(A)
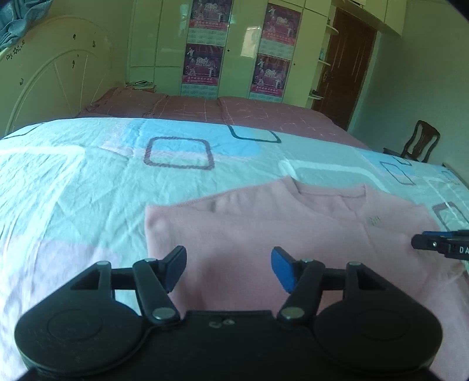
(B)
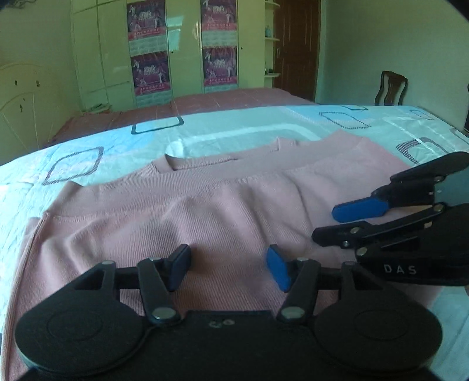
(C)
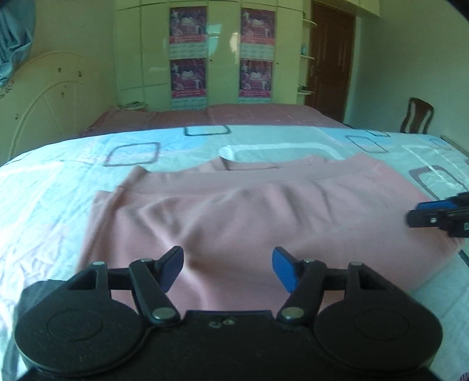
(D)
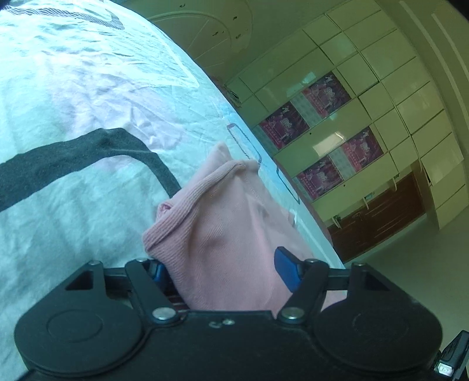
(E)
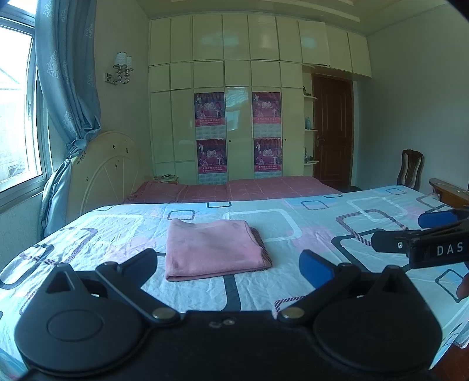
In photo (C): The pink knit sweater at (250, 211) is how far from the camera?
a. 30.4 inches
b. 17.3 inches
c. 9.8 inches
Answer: c
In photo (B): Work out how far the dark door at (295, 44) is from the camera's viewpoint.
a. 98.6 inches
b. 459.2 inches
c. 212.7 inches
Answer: a
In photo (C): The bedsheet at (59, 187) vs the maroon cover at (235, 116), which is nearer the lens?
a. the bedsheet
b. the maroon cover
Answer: a
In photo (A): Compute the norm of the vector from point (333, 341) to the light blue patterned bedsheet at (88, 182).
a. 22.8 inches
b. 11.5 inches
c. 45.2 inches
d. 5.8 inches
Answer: b
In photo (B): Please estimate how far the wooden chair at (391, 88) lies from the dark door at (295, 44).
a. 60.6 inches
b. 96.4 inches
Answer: a
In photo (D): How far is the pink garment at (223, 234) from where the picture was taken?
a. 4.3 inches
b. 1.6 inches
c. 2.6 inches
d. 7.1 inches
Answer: d
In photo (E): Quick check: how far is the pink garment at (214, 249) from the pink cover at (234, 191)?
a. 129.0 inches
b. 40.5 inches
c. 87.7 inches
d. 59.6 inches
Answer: d
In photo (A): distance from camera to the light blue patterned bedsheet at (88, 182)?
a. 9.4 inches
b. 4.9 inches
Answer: a
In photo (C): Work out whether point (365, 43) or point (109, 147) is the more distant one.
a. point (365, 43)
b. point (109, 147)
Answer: a
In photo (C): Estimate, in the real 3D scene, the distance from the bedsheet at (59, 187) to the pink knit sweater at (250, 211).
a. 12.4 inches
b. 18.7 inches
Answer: a
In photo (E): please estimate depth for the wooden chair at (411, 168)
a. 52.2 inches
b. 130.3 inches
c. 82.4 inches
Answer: c
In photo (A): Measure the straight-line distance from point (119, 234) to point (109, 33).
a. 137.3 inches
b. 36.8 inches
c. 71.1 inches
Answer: c
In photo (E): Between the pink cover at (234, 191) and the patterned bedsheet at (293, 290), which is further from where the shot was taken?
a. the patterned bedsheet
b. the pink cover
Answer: b
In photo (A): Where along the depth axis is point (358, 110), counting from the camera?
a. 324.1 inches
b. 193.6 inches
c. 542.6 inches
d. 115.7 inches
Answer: d
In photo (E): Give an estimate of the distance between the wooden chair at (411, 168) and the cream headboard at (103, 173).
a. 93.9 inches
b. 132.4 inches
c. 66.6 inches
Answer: b
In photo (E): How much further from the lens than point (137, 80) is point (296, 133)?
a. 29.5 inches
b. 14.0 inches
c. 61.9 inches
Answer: a
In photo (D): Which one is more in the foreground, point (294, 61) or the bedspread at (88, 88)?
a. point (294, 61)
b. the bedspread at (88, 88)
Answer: b
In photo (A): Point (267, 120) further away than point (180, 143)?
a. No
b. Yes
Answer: b
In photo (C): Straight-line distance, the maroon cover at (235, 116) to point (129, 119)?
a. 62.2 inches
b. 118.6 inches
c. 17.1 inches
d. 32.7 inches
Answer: d
